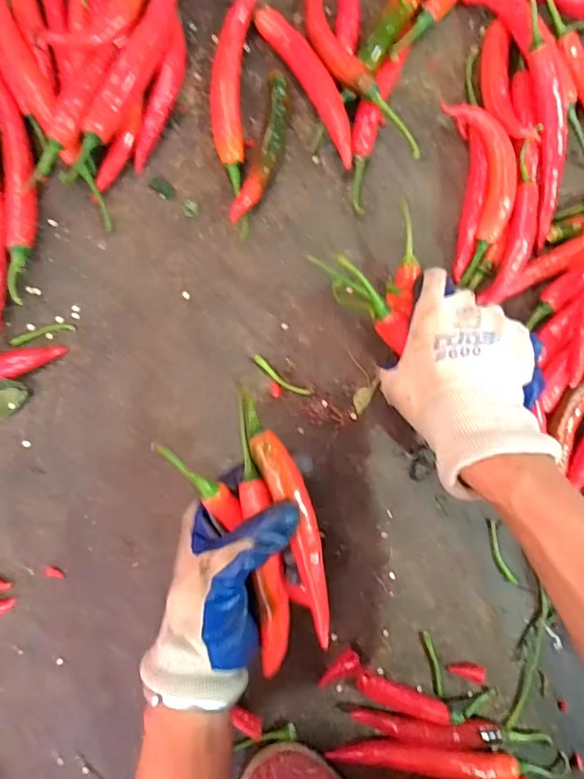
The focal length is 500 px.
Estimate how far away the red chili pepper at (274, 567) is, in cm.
31.2
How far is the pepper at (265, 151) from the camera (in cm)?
38.9
